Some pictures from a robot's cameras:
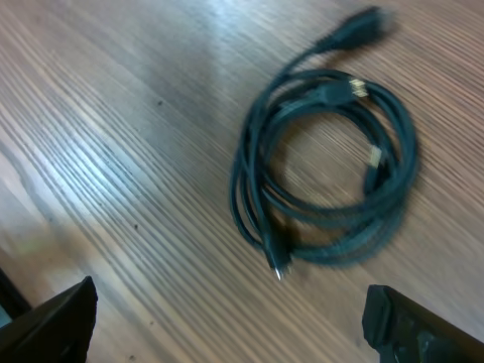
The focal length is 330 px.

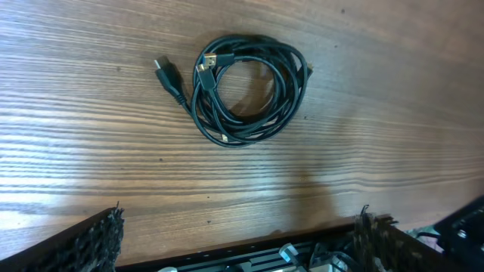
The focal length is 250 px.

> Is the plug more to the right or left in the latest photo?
left
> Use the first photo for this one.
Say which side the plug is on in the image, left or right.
right
